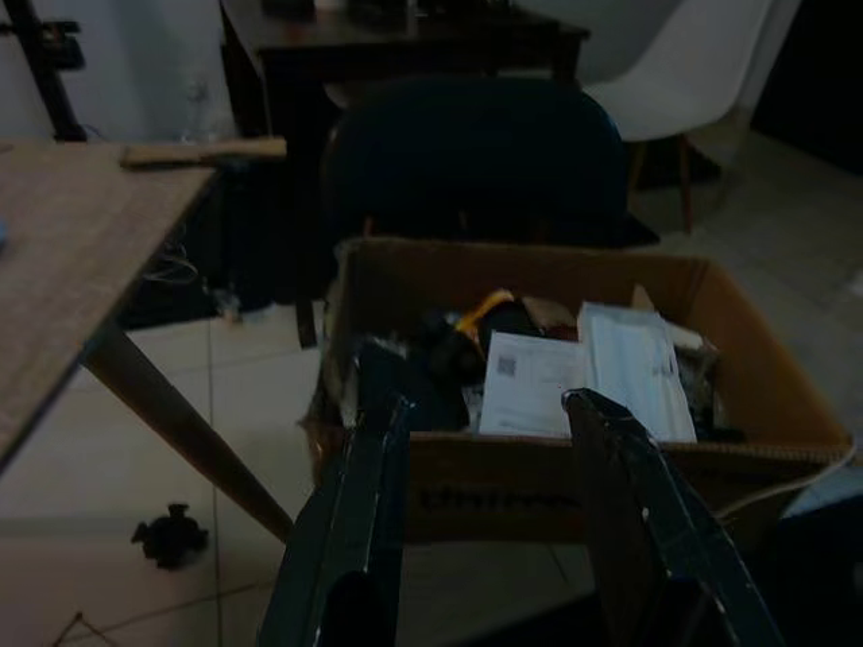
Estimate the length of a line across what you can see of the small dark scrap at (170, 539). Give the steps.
Real size ≈ 7.8 cm
Endpoints: (156, 519), (184, 557)
Apparent size = sqrt((184 - 156)^2 + (557 - 519)^2) = 47 px
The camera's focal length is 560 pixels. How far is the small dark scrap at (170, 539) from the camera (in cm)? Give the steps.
Distance from the camera = focal length * real size / apparent size = 560 * 7.8 / 47 = 92.9 cm
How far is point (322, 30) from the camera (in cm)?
103.5
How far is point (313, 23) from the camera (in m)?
1.078
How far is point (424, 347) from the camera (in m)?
0.632
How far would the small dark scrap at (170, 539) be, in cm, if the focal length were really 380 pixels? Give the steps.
Distance from the camera = focal length * real size / apparent size = 380 * 7.8 / 47 = 63.1 cm
